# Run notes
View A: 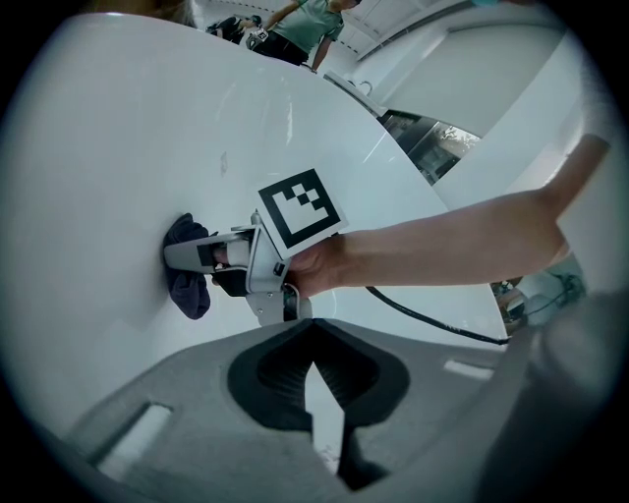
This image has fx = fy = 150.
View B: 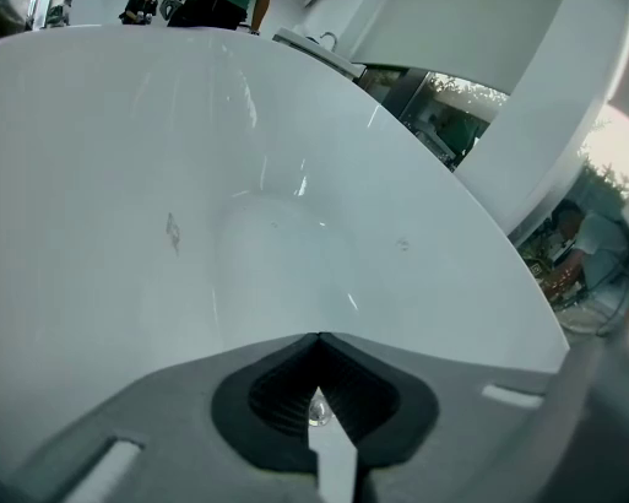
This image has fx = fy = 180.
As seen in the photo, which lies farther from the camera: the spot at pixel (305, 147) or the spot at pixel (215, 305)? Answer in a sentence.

That's the spot at pixel (305, 147).

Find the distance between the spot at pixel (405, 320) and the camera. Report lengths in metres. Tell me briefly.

Estimated at 0.428 meters.

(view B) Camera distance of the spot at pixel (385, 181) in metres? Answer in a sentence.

Its depth is about 0.535 meters.

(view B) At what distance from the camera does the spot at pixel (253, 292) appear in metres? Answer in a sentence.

That's 0.459 meters.

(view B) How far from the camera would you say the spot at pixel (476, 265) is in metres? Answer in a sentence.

It's about 0.314 meters away.

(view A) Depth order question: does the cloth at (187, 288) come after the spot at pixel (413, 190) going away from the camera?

no

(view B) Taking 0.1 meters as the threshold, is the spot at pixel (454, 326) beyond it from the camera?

yes

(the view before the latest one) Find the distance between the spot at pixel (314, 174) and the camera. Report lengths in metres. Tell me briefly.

Close to 0.117 meters.

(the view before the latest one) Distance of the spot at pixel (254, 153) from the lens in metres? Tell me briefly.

Somewhere near 0.500 meters.

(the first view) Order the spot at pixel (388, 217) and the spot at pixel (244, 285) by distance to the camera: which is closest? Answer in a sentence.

The spot at pixel (244, 285) is in front.

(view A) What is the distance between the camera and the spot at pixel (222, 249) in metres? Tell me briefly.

Approximately 0.126 meters.

